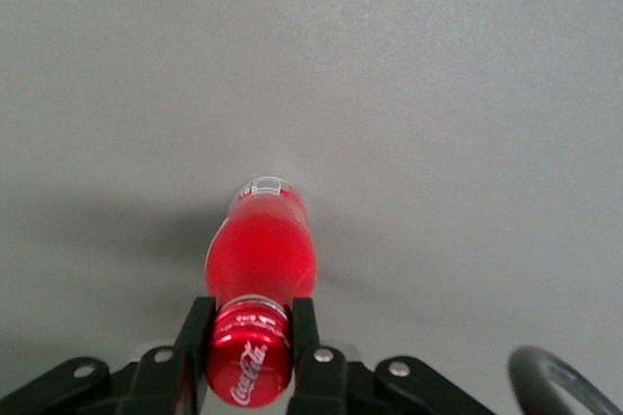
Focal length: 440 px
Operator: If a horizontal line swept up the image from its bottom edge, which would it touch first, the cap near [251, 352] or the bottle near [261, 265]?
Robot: The cap
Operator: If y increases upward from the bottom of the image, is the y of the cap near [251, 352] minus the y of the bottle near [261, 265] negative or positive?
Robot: Negative
